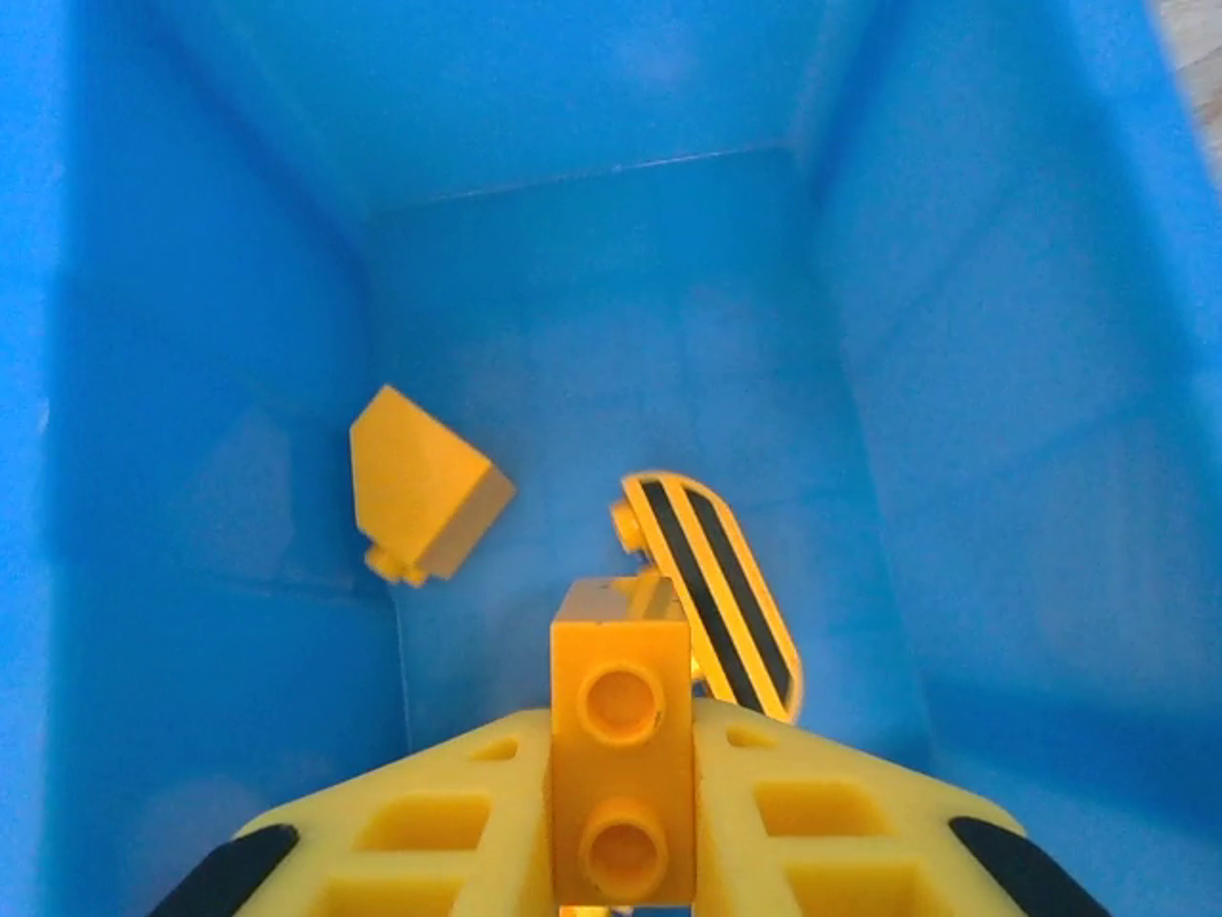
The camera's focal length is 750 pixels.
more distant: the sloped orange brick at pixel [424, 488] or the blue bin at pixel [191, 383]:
The sloped orange brick
